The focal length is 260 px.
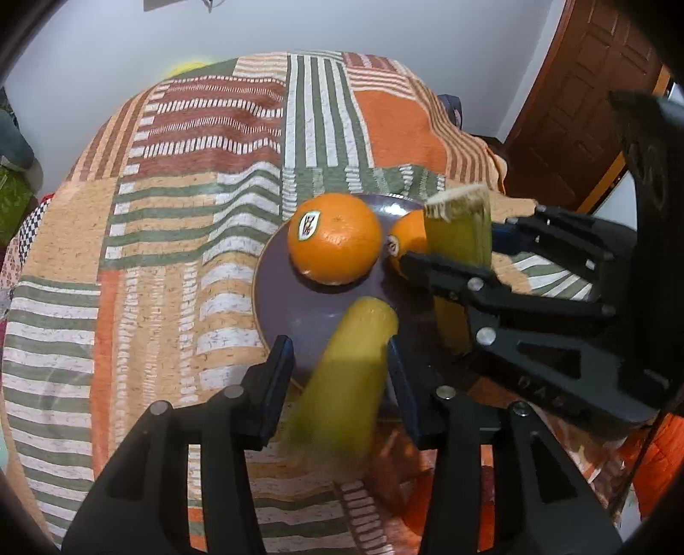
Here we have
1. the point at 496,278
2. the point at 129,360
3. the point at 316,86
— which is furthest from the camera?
the point at 316,86

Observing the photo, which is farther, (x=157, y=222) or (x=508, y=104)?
(x=508, y=104)

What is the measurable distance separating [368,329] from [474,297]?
5.8 cm

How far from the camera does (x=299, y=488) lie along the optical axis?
11.3 cm

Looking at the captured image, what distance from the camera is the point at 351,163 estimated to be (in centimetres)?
27.8

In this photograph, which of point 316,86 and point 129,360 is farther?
point 316,86

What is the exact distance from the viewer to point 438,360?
0.168 meters

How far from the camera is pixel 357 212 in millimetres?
173

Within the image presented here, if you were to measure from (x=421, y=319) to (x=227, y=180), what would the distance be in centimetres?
22.2

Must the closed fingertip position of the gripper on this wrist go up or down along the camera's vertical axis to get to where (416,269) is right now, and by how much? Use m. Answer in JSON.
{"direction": "up", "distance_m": 0.038}

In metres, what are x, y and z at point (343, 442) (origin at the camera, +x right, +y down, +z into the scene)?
(0.001, 0.074, 0.100)

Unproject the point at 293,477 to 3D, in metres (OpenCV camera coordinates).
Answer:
(-0.028, 0.116, 0.116)

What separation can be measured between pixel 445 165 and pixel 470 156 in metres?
0.073

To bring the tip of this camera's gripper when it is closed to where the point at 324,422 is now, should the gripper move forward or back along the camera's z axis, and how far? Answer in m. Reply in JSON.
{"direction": "back", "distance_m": 0.025}

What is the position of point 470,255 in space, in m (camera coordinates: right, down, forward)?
(0.060, -0.010, 0.113)

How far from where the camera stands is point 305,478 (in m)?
0.117

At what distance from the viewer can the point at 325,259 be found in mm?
166

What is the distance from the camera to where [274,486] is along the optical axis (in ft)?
0.369

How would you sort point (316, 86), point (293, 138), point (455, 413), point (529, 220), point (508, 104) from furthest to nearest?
point (508, 104) → point (316, 86) → point (293, 138) → point (529, 220) → point (455, 413)

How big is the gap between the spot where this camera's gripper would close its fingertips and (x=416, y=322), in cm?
7.8

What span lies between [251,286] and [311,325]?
0.165 ft

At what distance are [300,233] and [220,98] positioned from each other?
24.6 centimetres

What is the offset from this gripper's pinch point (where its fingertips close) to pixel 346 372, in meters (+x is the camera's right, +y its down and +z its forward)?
(0.002, 0.012, -0.012)

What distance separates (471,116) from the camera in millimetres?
1435

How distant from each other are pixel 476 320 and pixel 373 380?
5.8 centimetres

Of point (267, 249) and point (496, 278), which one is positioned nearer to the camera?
point (496, 278)

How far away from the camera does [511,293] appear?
0.296ft
